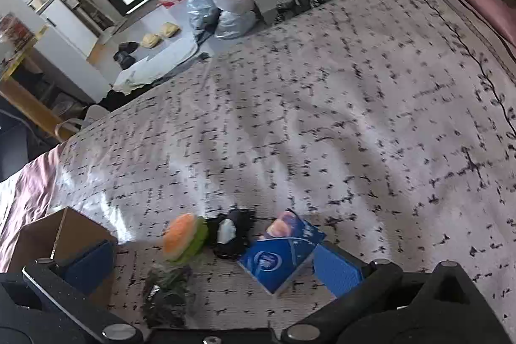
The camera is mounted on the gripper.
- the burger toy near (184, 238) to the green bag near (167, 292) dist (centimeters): 5.9
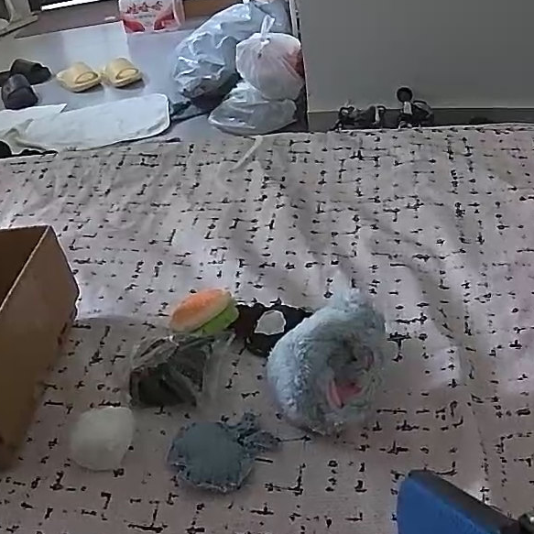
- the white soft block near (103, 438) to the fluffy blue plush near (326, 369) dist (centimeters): 15.9
